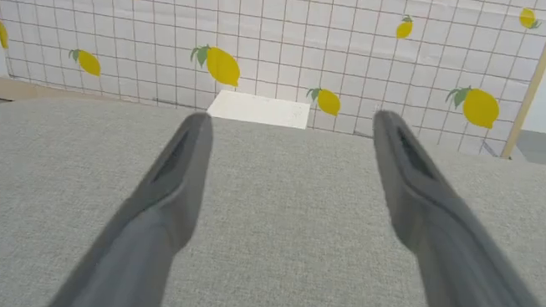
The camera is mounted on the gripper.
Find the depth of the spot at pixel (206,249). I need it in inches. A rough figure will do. Approximately 11 inches
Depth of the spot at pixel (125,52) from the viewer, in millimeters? Approximately 887 millimeters
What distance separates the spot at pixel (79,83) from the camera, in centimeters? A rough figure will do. Approximately 95 centimeters
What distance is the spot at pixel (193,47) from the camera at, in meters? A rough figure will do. Approximately 0.86 meters
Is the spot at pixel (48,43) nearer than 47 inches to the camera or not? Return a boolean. True
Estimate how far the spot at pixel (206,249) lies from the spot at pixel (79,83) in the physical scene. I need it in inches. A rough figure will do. Approximately 32 inches
